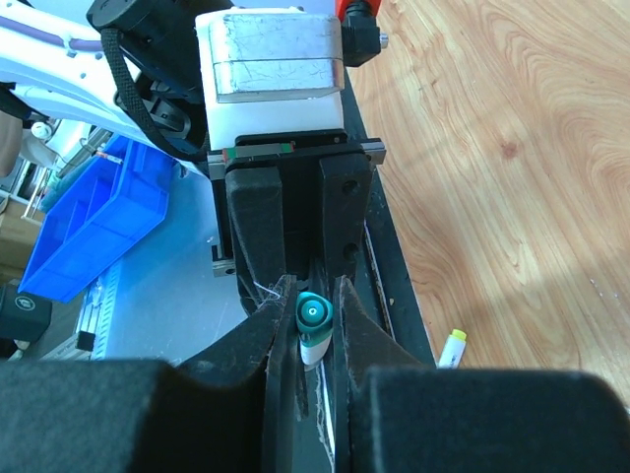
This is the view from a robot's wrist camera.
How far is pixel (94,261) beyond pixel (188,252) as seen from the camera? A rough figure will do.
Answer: 15 centimetres
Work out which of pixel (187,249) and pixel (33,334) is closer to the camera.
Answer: pixel (187,249)
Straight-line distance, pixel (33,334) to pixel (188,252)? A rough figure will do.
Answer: 331 centimetres
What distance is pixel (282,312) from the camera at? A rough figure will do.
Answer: 11 centimetres
